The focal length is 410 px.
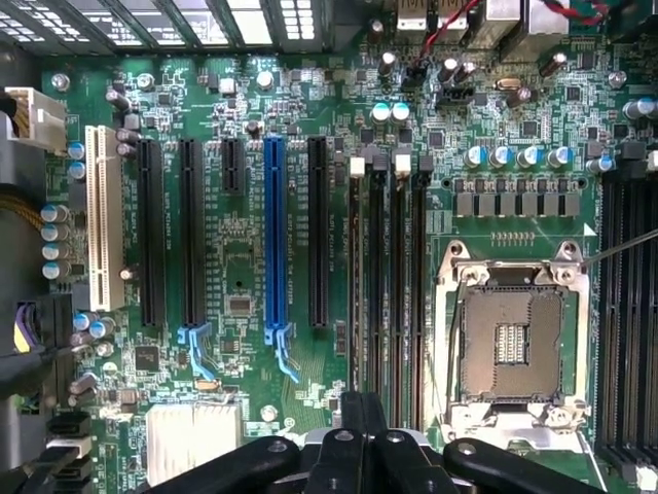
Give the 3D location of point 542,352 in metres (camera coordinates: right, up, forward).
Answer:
(0.108, -0.051, 0.202)

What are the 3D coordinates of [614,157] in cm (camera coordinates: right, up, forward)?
(14.1, 4.6, 19.8)

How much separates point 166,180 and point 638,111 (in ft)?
0.755

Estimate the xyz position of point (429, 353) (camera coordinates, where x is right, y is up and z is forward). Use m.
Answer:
(0.051, -0.051, 0.203)

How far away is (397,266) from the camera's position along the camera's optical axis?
199 millimetres

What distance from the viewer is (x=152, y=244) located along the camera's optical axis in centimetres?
19.7

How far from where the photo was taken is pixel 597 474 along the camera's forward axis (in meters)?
0.182

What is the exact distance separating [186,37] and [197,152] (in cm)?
5.2

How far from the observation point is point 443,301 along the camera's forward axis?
0.661ft

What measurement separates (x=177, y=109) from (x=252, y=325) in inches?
4.48

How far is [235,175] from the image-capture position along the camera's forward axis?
0.626ft

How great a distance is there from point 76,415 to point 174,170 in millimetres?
134

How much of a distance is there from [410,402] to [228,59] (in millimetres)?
194

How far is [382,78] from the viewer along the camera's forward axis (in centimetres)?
19.8

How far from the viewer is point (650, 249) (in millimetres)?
198

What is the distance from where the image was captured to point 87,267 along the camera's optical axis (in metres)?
0.203

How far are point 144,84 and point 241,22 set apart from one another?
6.0 cm

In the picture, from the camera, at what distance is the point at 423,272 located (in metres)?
0.197
